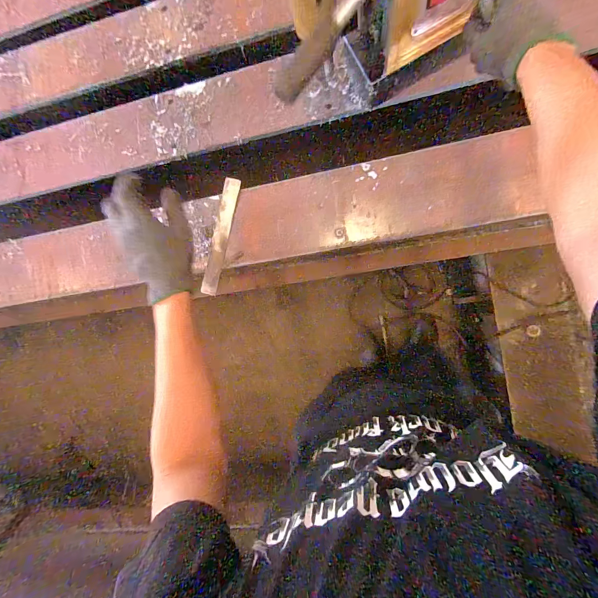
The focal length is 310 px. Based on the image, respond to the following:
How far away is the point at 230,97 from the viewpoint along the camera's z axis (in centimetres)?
63.7

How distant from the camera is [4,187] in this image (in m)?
0.723

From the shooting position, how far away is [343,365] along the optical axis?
43.7 cm

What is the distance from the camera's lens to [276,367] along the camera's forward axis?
436 millimetres

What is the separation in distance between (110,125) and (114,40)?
0.642 feet

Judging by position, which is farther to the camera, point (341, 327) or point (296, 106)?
point (296, 106)

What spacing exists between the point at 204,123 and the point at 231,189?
16.6cm

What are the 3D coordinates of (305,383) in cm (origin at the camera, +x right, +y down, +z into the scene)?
(1.0, 11.9, 42.9)

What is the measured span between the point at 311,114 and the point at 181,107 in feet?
0.915

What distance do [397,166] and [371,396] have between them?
409 millimetres

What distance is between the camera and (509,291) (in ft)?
1.192

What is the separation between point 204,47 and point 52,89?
0.376 metres

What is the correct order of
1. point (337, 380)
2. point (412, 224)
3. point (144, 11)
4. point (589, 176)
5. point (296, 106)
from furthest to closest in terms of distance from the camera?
point (144, 11)
point (296, 106)
point (412, 224)
point (337, 380)
point (589, 176)

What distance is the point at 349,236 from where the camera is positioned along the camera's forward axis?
58.2 cm

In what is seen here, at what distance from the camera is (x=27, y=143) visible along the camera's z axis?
73.8 centimetres

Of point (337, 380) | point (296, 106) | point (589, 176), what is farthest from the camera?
point (296, 106)

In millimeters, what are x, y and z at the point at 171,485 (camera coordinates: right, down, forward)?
(-140, 205, 337)

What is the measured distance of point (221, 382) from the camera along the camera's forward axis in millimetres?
410

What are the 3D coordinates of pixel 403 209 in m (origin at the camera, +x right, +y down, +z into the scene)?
(0.191, -0.162, 0.564)

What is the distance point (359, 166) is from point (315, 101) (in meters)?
0.161

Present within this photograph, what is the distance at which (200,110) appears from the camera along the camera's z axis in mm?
654

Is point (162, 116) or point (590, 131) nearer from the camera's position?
point (590, 131)

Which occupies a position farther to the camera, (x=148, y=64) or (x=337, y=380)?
(x=148, y=64)
